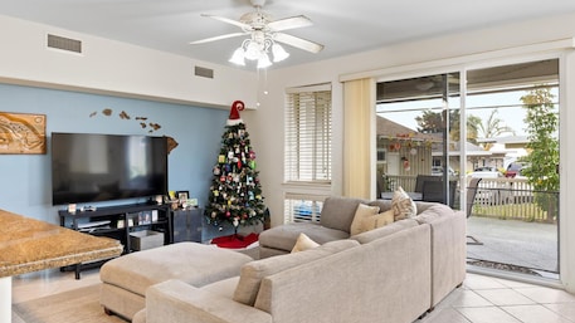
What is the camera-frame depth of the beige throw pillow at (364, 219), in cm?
411.7
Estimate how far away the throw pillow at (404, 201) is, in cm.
374.6
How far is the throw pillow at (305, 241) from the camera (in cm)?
252.0
